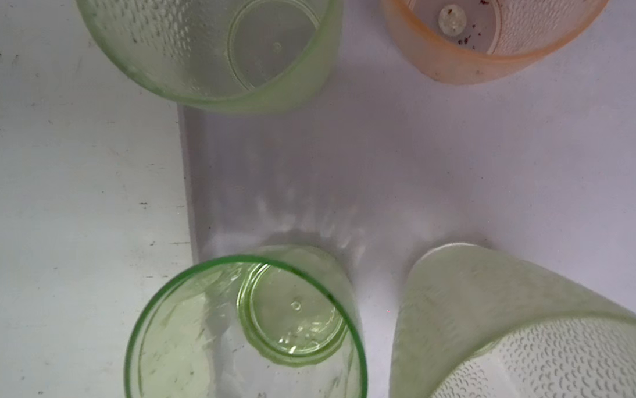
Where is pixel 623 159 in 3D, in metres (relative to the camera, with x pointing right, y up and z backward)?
(0.149, 0.019, -0.168)

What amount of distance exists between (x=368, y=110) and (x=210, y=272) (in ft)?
0.332

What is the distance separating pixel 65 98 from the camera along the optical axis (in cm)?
21.5

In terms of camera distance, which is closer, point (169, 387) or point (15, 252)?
point (169, 387)

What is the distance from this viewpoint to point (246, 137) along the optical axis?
19.9 cm

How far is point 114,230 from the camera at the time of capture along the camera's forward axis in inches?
8.46

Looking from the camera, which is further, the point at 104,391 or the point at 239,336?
the point at 104,391

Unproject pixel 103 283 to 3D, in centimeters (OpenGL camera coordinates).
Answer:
(-10.3, -4.0, -21.8)

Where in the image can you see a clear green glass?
(246, 380)

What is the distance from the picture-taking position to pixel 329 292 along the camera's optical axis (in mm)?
120

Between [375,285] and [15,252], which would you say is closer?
[375,285]

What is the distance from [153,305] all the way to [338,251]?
0.090m

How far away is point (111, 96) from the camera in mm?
211

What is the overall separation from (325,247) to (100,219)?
0.361 feet

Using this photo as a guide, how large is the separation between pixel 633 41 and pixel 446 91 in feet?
0.302

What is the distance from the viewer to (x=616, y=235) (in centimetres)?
17.0

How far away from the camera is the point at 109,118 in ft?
0.695

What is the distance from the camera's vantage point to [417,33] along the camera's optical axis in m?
0.110
